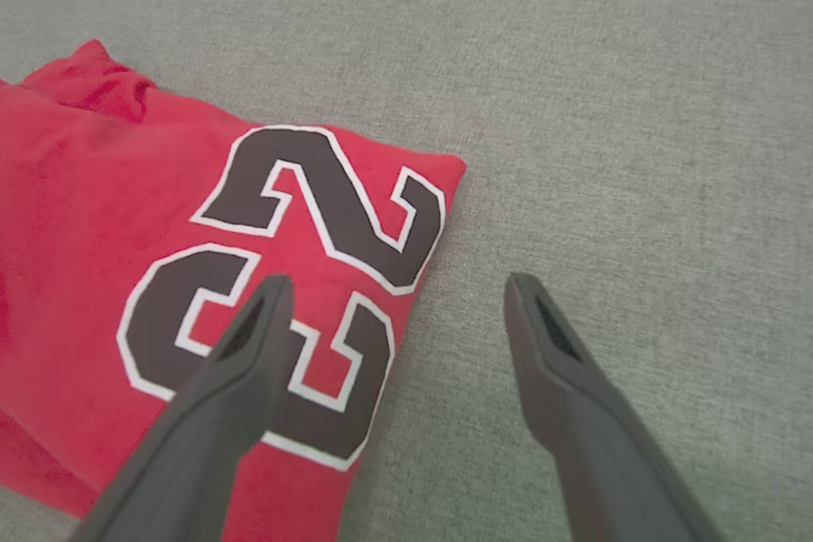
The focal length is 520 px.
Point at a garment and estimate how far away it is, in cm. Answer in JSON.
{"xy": [41, 256], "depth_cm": 16.3}
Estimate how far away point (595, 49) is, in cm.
23.5
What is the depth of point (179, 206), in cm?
16.3
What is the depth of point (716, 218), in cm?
18.1
